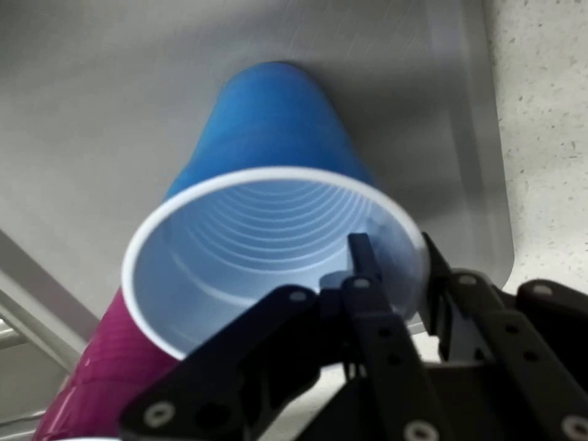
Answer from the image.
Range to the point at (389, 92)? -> Its depth is about 0.224 meters.
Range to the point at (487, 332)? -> Its depth is about 0.093 meters.
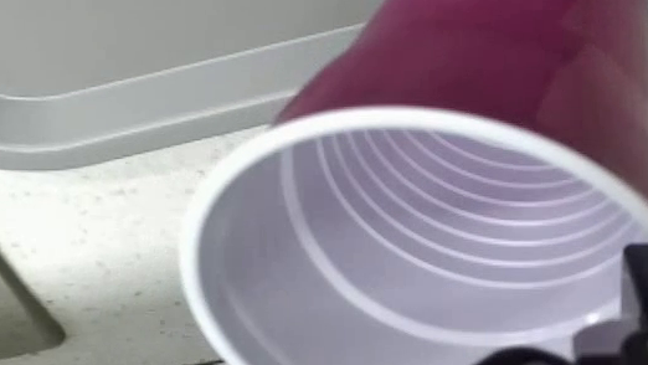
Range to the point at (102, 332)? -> Its depth is about 0.432 meters.
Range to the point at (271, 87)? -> Its depth is about 0.313 meters.
